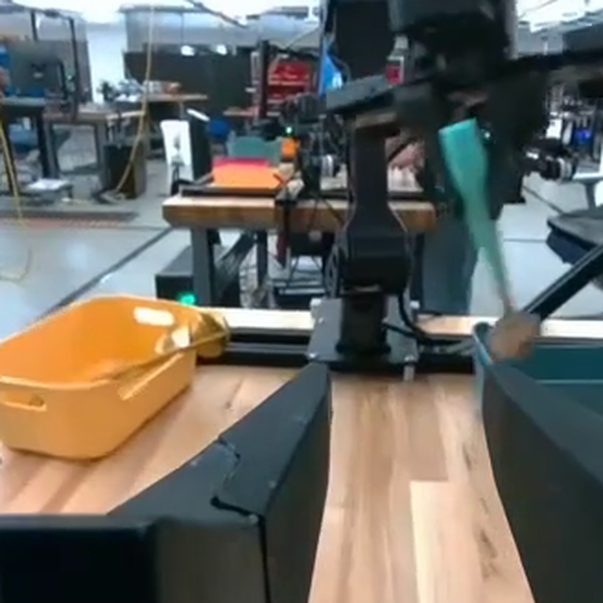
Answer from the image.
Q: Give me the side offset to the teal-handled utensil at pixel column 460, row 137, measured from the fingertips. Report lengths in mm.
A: right: 47 mm
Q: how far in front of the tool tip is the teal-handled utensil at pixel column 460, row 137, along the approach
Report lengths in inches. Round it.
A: 10 in
